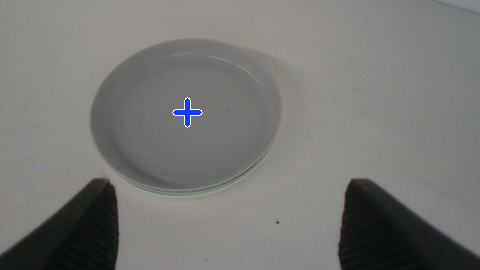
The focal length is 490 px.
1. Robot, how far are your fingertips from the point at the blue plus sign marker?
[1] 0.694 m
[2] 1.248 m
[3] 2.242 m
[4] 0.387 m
[4]
